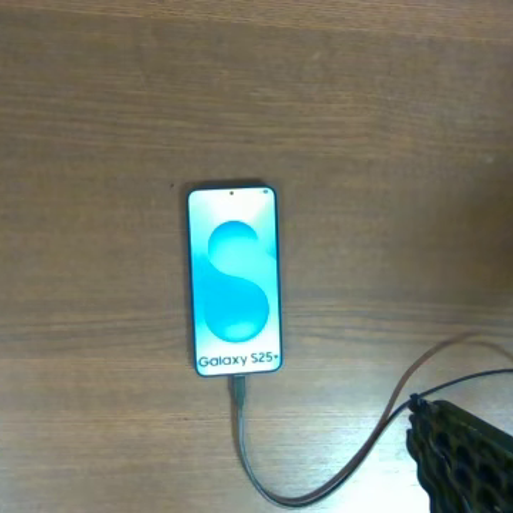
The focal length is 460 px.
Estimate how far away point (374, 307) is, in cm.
41.5
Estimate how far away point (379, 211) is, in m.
0.41
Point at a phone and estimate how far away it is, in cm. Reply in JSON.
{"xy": [234, 275], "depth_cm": 38.9}
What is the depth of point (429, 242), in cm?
41.7
